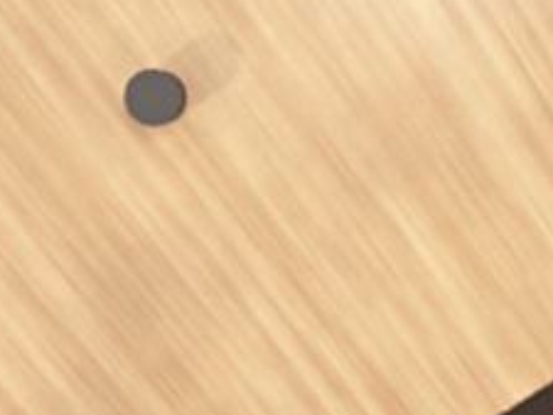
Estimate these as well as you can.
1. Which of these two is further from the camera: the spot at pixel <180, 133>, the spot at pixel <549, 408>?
Looks like the spot at pixel <549, 408>.
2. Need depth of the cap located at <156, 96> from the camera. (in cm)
It's 20.8 cm away.
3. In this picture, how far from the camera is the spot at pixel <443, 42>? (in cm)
Roughly 22.0 cm from the viewpoint.
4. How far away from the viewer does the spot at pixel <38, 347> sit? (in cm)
The camera is 23.8 cm from the spot at pixel <38, 347>.
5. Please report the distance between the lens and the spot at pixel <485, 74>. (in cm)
Roughly 22.2 cm.
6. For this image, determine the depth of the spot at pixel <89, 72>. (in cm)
Estimated at 22.3 cm.
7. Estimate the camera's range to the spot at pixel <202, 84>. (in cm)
That's 22.3 cm.
